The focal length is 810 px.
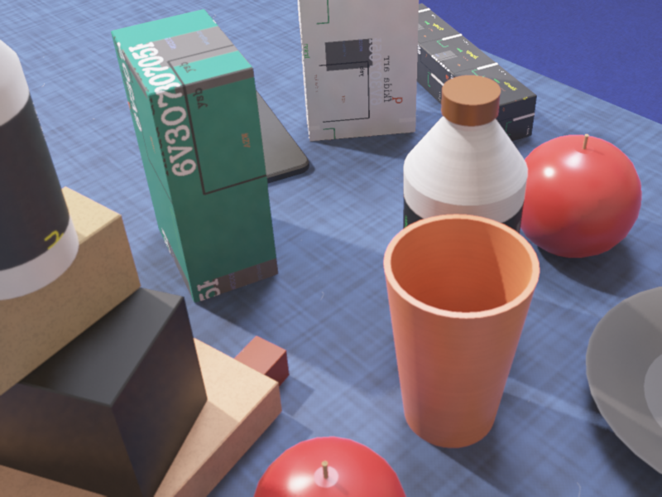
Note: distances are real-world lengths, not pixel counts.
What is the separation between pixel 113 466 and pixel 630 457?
0.271m

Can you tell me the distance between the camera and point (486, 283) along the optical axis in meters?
0.433

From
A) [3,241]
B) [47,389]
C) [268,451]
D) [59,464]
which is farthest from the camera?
[268,451]

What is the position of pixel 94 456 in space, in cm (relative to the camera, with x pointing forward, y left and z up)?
(37.8, 11.1, -9.8)

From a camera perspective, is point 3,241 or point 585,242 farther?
point 585,242

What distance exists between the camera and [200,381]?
43.1 cm

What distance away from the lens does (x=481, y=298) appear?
441 millimetres

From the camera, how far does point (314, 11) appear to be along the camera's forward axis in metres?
0.608

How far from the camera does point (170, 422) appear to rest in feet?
1.326

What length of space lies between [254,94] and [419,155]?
10.3cm

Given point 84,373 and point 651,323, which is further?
point 651,323

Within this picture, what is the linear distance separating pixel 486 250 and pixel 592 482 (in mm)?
135

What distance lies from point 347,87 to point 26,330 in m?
0.376

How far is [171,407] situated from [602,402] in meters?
0.231

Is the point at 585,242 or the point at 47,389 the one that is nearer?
the point at 47,389

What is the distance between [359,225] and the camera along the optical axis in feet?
1.957

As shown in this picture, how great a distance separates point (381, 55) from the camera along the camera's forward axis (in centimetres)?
63.7

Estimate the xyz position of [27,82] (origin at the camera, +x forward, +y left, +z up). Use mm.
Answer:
(786, 295, 162)

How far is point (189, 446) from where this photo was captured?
423 millimetres

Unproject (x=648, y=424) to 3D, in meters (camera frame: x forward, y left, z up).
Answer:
(0.443, -0.174, -0.096)

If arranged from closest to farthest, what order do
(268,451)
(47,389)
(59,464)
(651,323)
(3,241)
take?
(3,241), (47,389), (59,464), (268,451), (651,323)

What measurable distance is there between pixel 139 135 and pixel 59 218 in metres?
0.210

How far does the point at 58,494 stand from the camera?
1.329 feet
